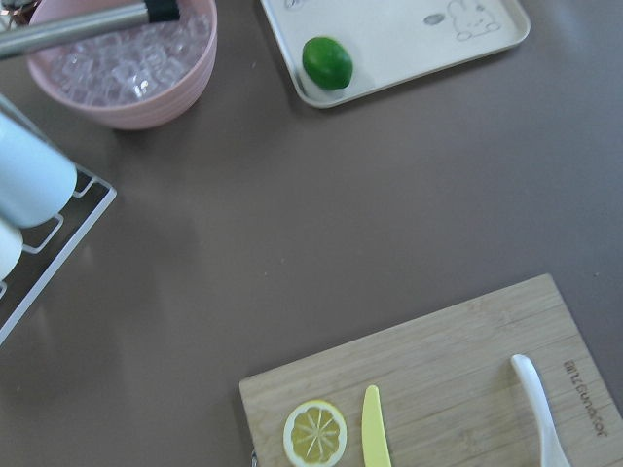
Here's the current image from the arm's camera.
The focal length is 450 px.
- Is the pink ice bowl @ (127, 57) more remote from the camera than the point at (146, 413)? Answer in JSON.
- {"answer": true}
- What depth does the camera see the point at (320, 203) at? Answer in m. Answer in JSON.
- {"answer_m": 0.474}
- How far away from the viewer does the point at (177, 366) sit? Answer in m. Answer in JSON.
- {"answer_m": 0.411}
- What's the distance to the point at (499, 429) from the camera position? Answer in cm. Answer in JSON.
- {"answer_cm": 37.8}
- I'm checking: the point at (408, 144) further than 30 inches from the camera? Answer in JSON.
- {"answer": false}
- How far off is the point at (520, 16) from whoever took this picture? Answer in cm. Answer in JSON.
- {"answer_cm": 55.4}
